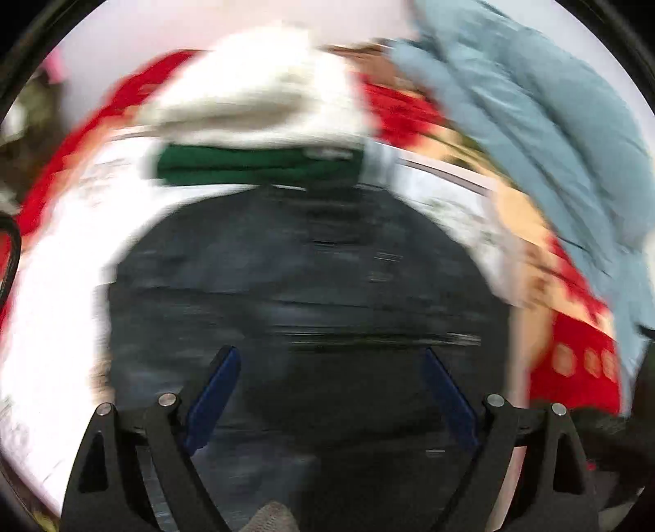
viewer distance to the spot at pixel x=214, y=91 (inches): 8.9
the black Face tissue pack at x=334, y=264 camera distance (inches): not in this picture
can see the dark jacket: true
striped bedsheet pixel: not in this picture
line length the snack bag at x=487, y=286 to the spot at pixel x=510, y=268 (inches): snack bag not found
